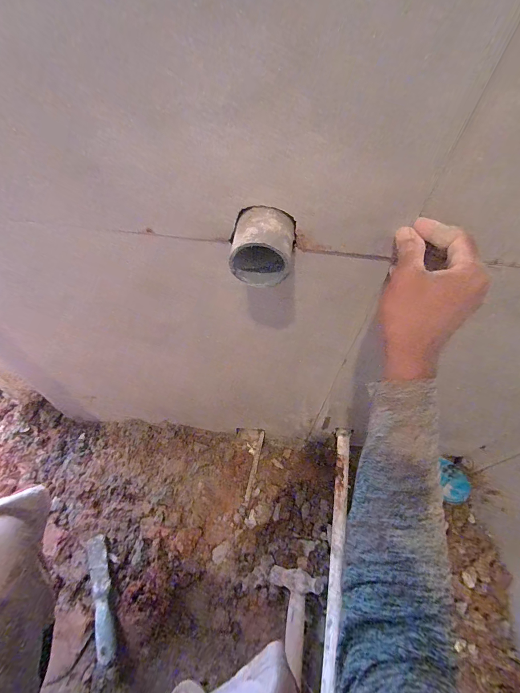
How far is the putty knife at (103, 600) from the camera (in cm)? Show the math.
Opposite edges: (95, 536), (108, 667)
Physical size across the line of sight ≈ 23.9 cm
Size in pixels = √((108 − 95)² + (667 − 536)²) = 132 px
Focal length ≈ 330 px
Depth = focal length × physical size / size in pixels = 330 × 23.9 / 132 = 59.7 cm
